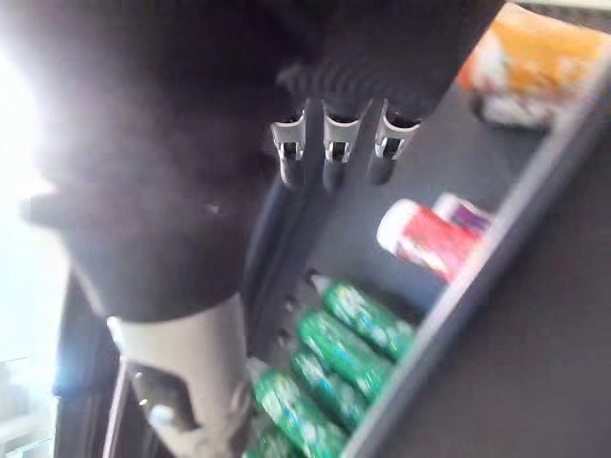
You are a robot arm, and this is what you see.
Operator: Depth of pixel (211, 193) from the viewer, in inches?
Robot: About 2.4 in
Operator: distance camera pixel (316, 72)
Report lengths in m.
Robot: About 0.062 m
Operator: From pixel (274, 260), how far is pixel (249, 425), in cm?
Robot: About 46.1 cm
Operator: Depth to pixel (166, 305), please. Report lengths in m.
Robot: About 0.073 m
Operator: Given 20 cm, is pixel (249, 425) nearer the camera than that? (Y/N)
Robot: Y
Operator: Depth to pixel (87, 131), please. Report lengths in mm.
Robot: About 48 mm
